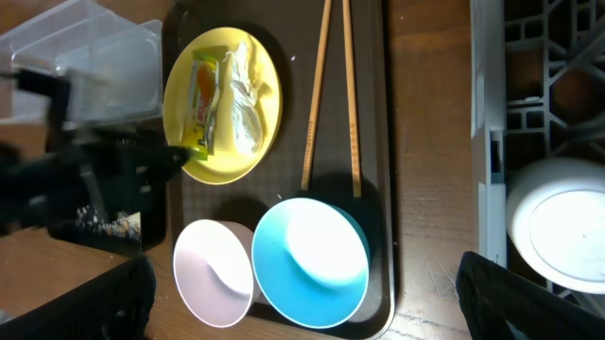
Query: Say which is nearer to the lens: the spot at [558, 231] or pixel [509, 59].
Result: the spot at [558, 231]
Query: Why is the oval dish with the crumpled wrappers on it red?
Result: The dish holding the wrappers is actually yellow, not red.
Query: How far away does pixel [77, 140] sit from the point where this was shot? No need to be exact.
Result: approximately 0.27 m
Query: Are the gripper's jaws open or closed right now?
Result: The gripper is open, with its dark jaws spread wide apart.
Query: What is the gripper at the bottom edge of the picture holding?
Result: Nothing
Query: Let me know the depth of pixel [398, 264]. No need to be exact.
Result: approximately 0.29 m
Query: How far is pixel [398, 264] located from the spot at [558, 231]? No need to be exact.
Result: approximately 0.15 m
